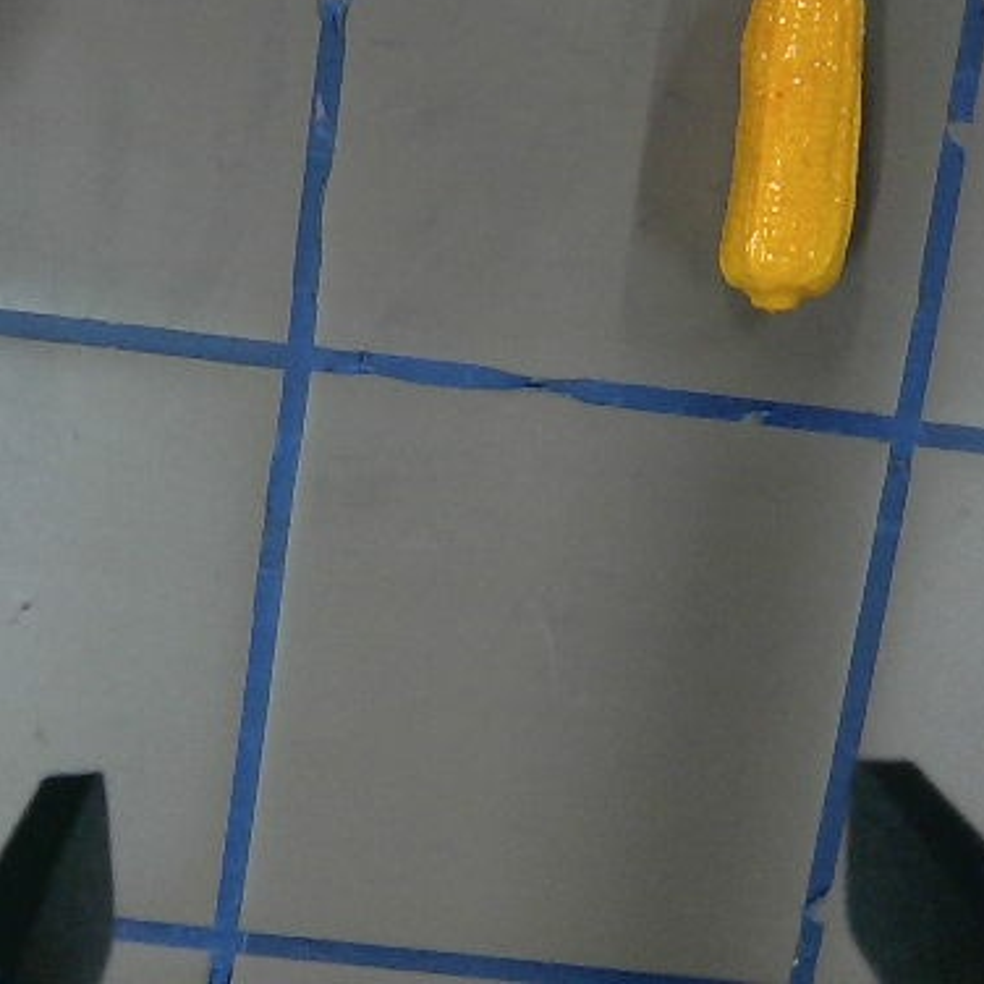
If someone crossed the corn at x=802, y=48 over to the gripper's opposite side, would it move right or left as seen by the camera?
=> left
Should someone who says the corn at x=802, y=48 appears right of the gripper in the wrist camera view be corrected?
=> no
